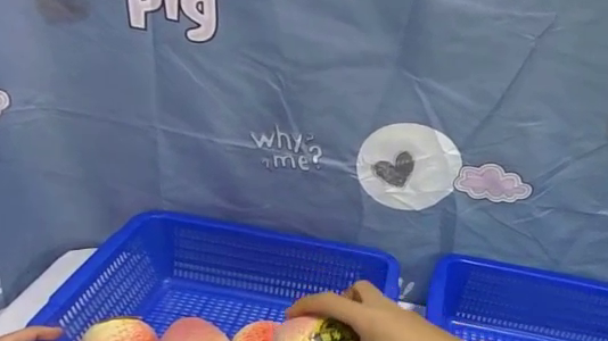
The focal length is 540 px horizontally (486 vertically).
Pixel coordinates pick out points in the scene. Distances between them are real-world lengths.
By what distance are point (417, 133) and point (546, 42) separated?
16.8 centimetres

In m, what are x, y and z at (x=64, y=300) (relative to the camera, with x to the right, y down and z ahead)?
(-0.243, 0.150, 0.579)

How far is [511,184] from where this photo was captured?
0.631 m

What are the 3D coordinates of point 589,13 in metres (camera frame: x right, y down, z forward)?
(0.275, -0.168, 0.523)

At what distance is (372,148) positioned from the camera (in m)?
0.641

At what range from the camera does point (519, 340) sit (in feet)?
2.255

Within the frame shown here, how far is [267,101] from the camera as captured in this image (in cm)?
63.8

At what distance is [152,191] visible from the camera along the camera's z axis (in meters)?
0.742

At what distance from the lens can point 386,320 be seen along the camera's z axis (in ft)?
1.301

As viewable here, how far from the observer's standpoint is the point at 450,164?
2.080 ft

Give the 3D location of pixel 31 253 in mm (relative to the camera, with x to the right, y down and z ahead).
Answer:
(-356, 126, 763)

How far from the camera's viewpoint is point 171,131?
0.689 metres

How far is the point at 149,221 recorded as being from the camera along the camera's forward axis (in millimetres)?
714
